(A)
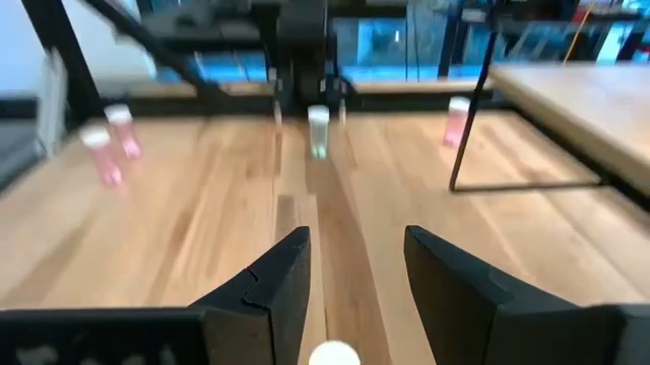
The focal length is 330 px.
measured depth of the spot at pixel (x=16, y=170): 405 millimetres
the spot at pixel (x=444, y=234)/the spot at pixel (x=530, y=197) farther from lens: the spot at pixel (x=530, y=197)
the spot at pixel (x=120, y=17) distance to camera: 460 millimetres
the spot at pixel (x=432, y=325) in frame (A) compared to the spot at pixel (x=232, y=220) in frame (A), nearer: the spot at pixel (x=432, y=325) in frame (A)
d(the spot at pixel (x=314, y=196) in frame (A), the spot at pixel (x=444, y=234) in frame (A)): 146 millimetres
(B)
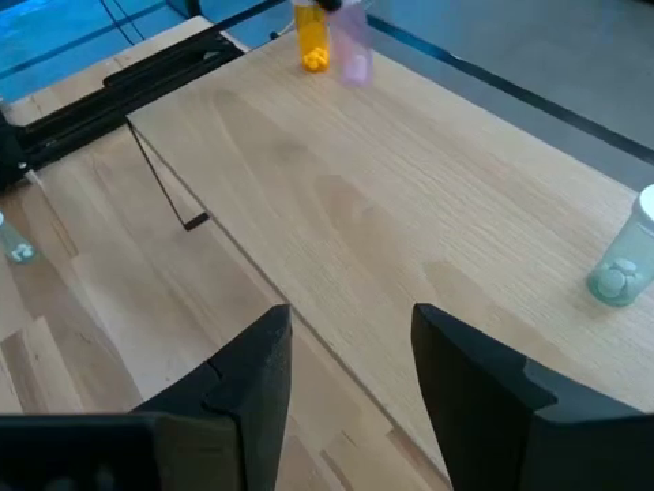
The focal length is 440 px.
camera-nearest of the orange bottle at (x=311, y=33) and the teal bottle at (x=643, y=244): the teal bottle
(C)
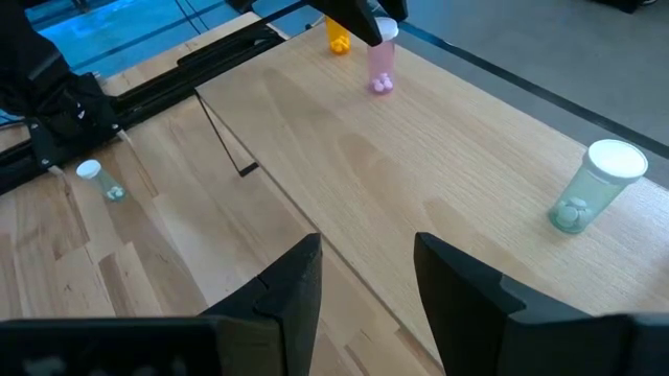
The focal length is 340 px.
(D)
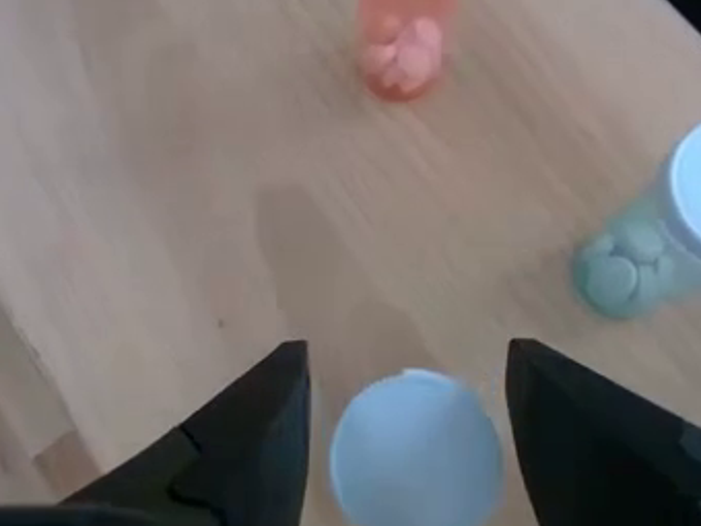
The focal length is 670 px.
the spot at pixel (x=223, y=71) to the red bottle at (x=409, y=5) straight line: 62 millimetres
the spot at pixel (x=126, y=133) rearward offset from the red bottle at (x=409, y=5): 38 millimetres
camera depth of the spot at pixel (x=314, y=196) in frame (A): 376 millimetres
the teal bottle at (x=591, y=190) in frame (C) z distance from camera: 186 millimetres
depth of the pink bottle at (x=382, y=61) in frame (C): 302 millimetres
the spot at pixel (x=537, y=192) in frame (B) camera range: 262 millimetres
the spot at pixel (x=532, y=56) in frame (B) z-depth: 1977 millimetres
